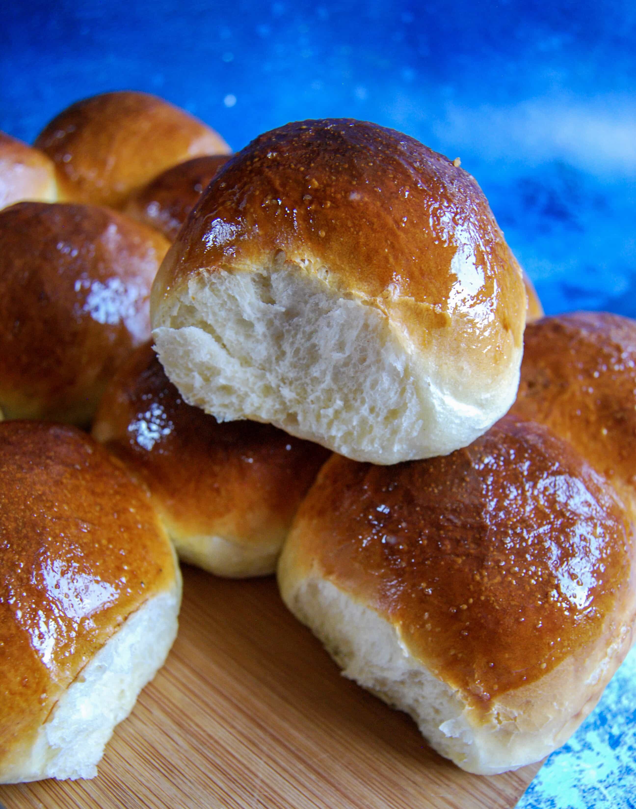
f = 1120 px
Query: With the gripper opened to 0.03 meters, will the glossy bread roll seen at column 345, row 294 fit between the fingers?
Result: No
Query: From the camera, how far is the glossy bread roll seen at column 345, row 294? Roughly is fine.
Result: Roughly 0.22 meters
